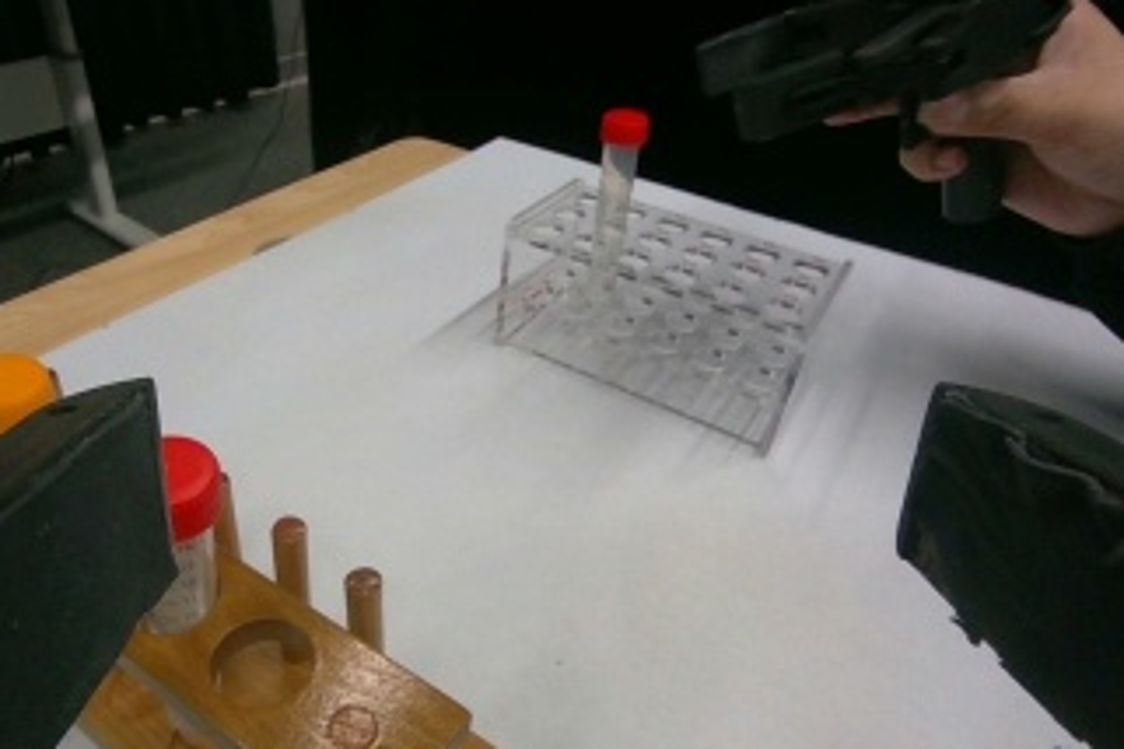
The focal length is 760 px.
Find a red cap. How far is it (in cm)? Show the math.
Pixel: (190, 467)
Edge pixels: (190, 440), (200, 530)
Size in the image = sqrt((200 - 190)**2 + (530 - 440)**2) = 91 px
True size ~ 1.9 cm
Distance = focal length * true size / size in the image = 760 * 1.9 / 91 = 15.9 cm
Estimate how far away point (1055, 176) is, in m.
0.322
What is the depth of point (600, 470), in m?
0.350
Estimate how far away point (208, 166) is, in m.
2.146
